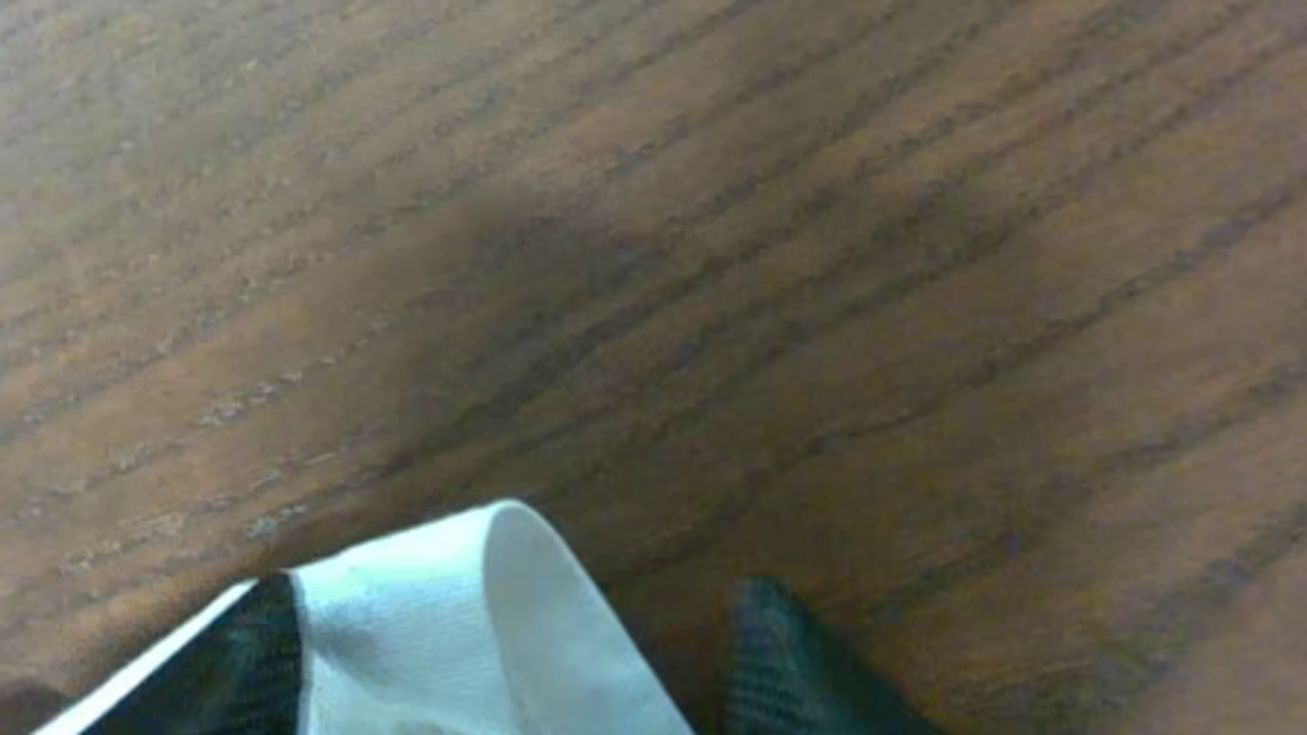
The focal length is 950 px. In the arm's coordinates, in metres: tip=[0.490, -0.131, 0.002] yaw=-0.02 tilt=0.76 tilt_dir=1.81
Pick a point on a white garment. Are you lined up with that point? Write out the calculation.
White garment: pixel (490, 721)
Where the gripper would land if lowered straight down: (516, 651)
Gap right in the image ≈ -0.002 m
Gap up in the image ≈ -0.006 m
Image right, in the arm's axes = (cos(yaw), sin(yaw)) = (cos(-0.02), sin(-0.02)) = (1.000, -0.020)
Image up, in the arm's axes = (-sin(yaw), cos(yaw)) = (0.020, 1.000)
Move = gap right × image right + gap up × image up = -0.002 × (1.000, -0.020) + (-0.006) × (0.020, 1.000) = (-0.002, -0.006) m
Goal = tip + move = (0.490, -0.131) + (-0.002, -0.006) = (0.488, -0.137) m
Length of the move = √((-0.002)² + (-0.006)²) = 0.006 m
Lined up (within 0.02 m)? 0.006 < 0.02, so yes
